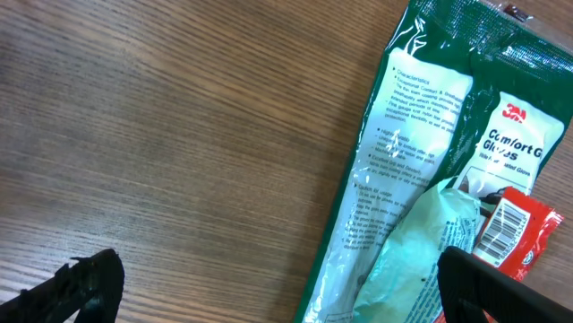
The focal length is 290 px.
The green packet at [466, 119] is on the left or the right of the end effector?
right

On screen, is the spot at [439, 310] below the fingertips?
yes

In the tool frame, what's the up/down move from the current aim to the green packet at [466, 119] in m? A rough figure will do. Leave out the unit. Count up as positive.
0.02

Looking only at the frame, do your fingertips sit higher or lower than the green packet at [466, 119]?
lower

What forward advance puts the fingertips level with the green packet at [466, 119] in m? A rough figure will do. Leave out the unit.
0.09

